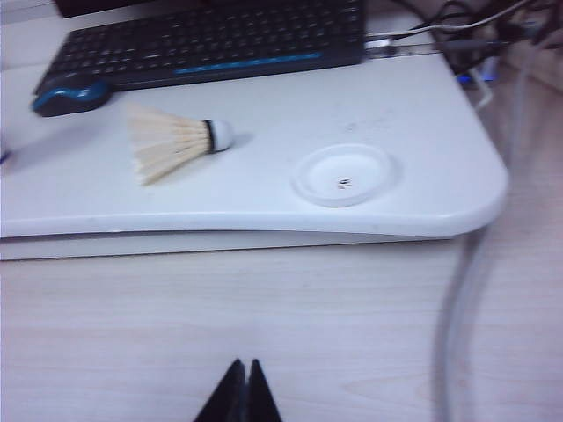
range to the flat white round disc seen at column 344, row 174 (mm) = 290
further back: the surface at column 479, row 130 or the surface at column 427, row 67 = surface at column 427, row 67
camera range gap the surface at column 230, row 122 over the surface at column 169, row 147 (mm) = 64
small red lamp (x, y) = Not in this picture
